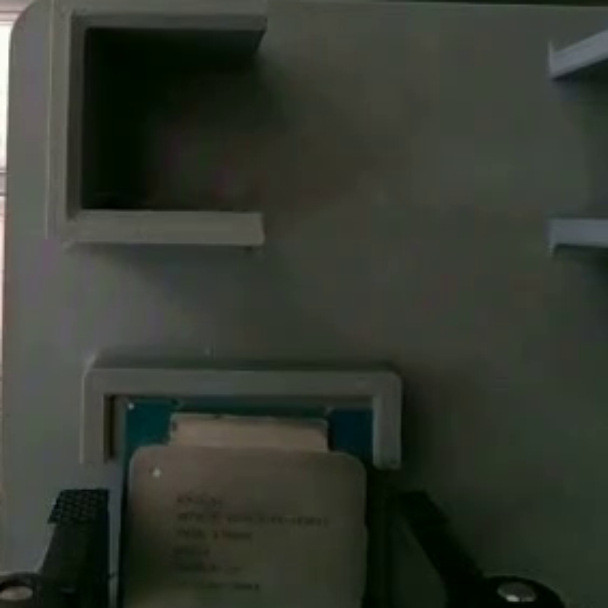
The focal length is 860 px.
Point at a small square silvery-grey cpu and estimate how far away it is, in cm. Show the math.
Pixel: (244, 553)
Opposite edges: (123, 552), (365, 560)
Size in the image = sqrt((365 - 123)**2 + (560 - 552)**2) = 242 px
Actual size ~ 4.3 cm
Depth = focal length * actual size / size in the image = 860 * 4.3 / 242 = 15.3 cm
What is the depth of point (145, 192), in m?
0.168
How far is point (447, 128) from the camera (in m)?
0.170
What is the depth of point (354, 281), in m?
0.168
